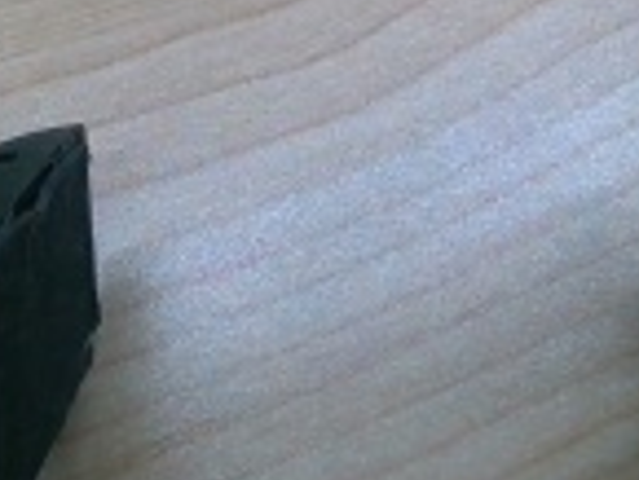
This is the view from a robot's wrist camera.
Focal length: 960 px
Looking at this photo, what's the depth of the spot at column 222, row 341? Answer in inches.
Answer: Approximately 4.3 in.
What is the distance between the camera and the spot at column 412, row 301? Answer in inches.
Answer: Its depth is about 4.4 in.
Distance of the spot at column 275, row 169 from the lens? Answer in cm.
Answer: Estimated at 11.7 cm.
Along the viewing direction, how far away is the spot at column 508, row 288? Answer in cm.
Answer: It's about 11.2 cm away.
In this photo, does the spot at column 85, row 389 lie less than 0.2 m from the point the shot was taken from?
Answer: Yes
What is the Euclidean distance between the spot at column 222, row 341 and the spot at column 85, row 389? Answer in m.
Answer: That's roughly 0.016 m.
